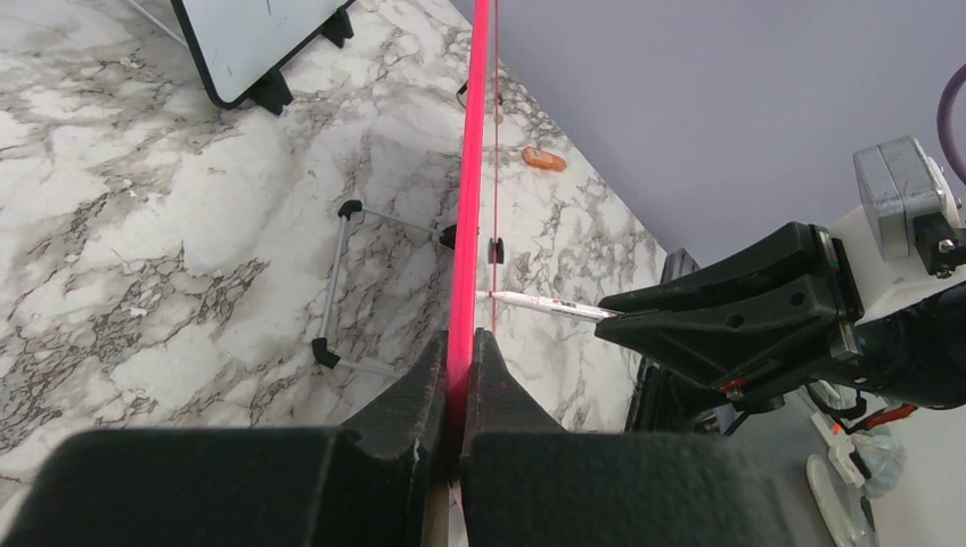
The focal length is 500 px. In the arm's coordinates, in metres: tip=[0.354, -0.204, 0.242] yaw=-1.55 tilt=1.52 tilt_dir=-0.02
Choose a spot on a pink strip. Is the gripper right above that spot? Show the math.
Pink strip: at (460, 276)
Where the gripper would land: (251, 490)
Gap right in the image: about -0.018 m (measured in the arm's xy plane; from this camera angle, the point appears right of the landing spot)
Gap up in the image: about 0.001 m
Image right, in the arm's axes = (cos(yaw), sin(yaw)) = (cos(-1.55), sin(-1.55)) = (0.021, -1.000)
Image up, in the arm's axes = (-sin(yaw), cos(yaw)) = (1.000, 0.021)
Move = gap right * image right + gap up * image up = -0.018 * (0.021, -1.000) + 0.001 * (1.000, 0.021) = (0.001, 0.018) m
New position = tip + move = (0.354, -0.204) + (0.001, 0.018) = (0.355, -0.186) m
Length of the move = sqrt(0.001^2 + 0.018^2) = 0.018 m
Lined up (within 0.02 m)? 0.018 < 0.02, so yes
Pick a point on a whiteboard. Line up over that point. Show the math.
Whiteboard: at (243, 33)
Where the gripper would land: (251, 490)
Gap right in the image: about -0.109 m
Gap up in the image: about 0.309 m
Image right, in the arm's axes = (cos(yaw), sin(yaw)) = (cos(-1.55), sin(-1.55)) = (0.021, -1.000)
Image up, in the arm's axes = (-sin(yaw), cos(yaw)) = (1.000, 0.021)
Move = gap right * image right + gap up * image up = -0.109 * (0.021, -1.000) + 0.309 * (1.000, 0.021) = (0.307, 0.115) m
New position = tip + move = (0.354, -0.204) + (0.307, 0.115) = (0.661, -0.089) m
Length of the move = sqrt(0.307^2 + 0.115^2) = 0.328 m
Lined up before the move (within 0.02 m)? 0.328 >= 0.02, so no
